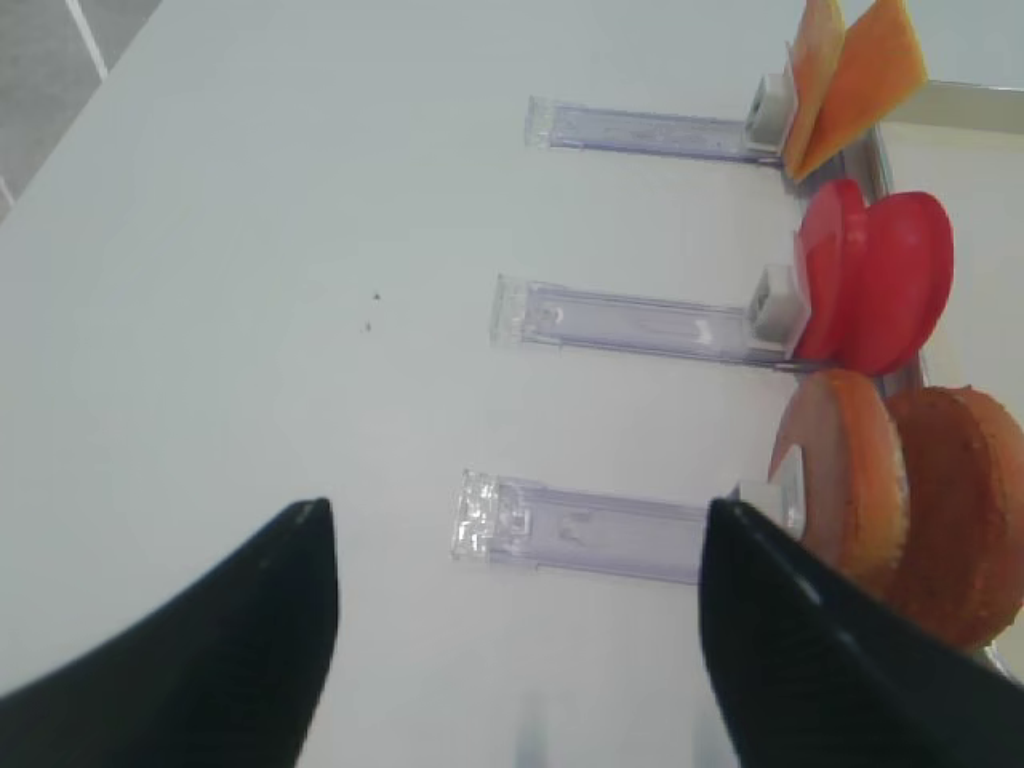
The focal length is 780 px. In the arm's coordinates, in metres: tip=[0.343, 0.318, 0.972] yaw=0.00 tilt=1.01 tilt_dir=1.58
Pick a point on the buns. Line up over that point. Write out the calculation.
Buns: pixel (920, 498)
Spot straight below the gripper: (525, 760)
Offset right in the image ~ 0.139 m
Offset up in the image ~ 0.070 m
Image right, in the arm's axes = (cos(yaw), sin(yaw)) = (cos(0.00), sin(0.00)) = (1.000, 0.000)
Image up, in the arm's axes = (-sin(yaw), cos(yaw)) = (0.000, 1.000)
Move = offset right * image right + offset up * image up = 0.139 * (1.000, 0.000) + 0.070 * (0.000, 1.000) = (0.139, 0.070) m
New position = tip + move = (0.343, 0.318) + (0.139, 0.070) = (0.482, 0.388) m
Distance to move = sqrt(0.139**2 + 0.070**2) = 0.156 m
Lined up to begin with (within 0.02 m)? 0.156 >= 0.02, so no
